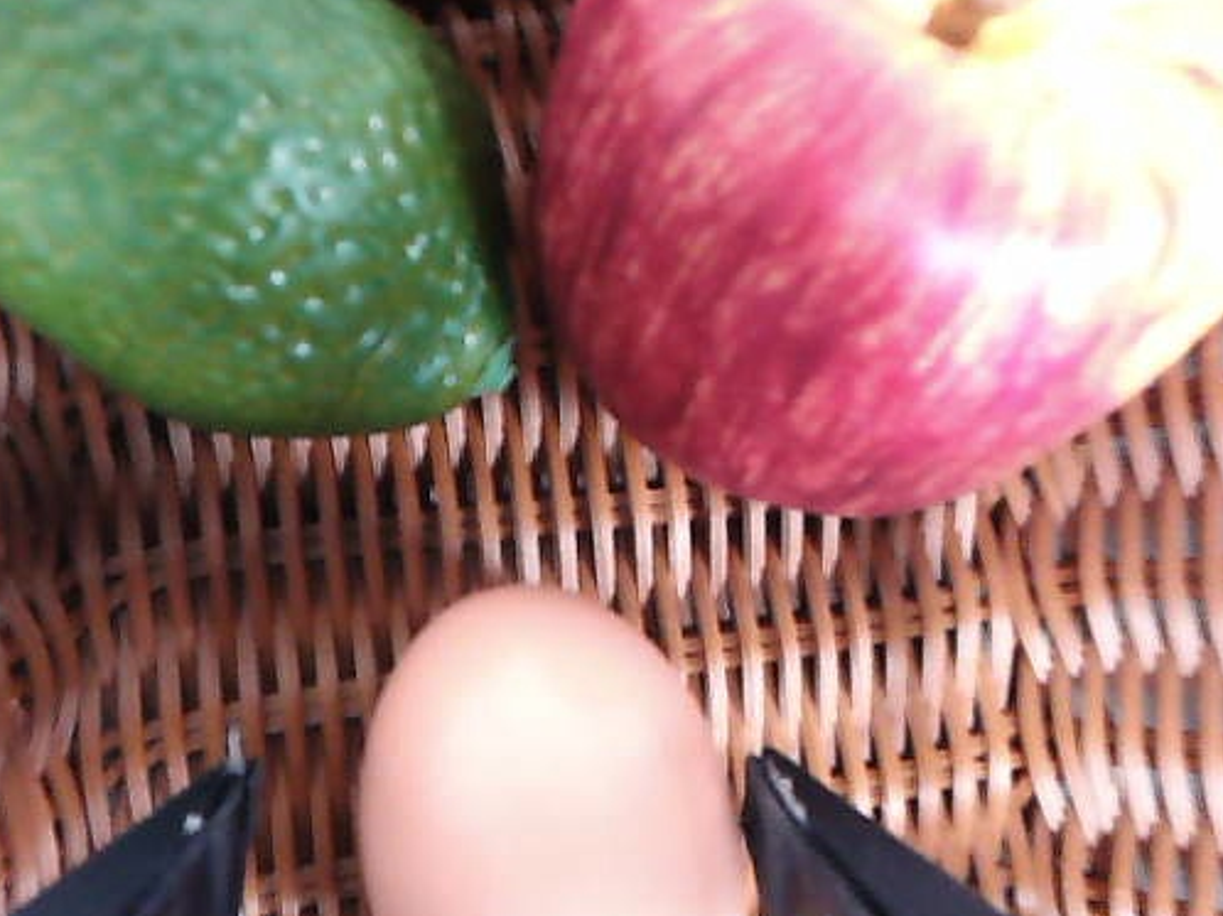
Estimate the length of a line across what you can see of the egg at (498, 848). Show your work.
Actual span ≈ 4.2 cm
Edges: (359, 848), (742, 848)
Apparent span = 742 − 359 = 383 px
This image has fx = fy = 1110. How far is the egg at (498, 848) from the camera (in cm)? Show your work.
Depth = focal length × actual span / apparent span = 1110 × 4.2 / 383 = 12.2 cm
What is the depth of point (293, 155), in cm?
10.2
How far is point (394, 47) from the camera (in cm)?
10.7
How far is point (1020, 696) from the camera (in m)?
0.16
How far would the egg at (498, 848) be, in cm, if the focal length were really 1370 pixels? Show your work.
Depth = focal length × actual span / apparent span = 1370 × 4.2 / 383 = 15.0 cm
